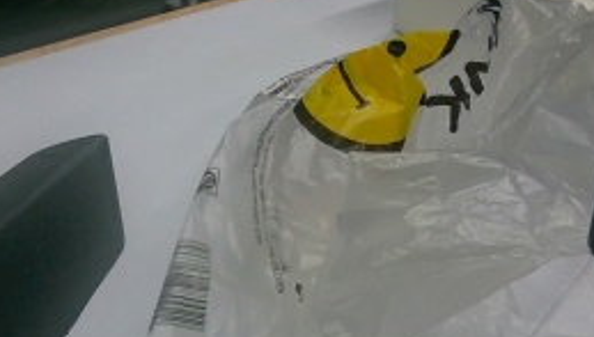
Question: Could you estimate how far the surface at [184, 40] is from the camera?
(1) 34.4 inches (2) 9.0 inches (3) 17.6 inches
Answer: 3

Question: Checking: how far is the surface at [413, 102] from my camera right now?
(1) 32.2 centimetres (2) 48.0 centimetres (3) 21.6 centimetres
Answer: 3

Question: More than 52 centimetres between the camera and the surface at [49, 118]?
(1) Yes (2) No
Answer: 2

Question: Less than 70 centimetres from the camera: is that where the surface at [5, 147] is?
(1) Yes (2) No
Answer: 1

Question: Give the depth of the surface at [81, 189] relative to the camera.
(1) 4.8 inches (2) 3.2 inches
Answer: 2

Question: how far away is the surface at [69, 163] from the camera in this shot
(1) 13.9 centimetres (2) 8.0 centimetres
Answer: 2

